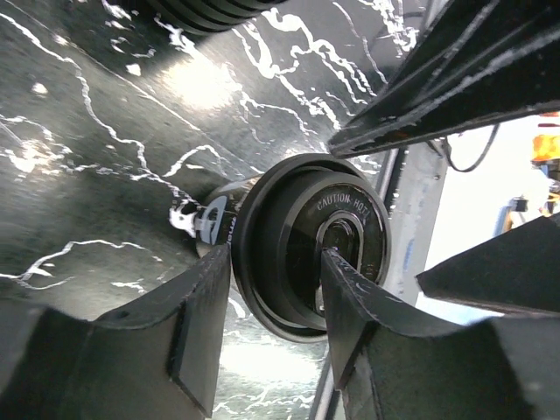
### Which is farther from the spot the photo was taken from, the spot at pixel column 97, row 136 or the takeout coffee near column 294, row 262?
the spot at pixel column 97, row 136

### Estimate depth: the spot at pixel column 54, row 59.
0.165 meters

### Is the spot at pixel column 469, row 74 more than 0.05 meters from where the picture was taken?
yes

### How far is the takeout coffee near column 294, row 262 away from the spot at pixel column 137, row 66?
0.146 meters

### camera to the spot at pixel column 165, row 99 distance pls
0.205 meters

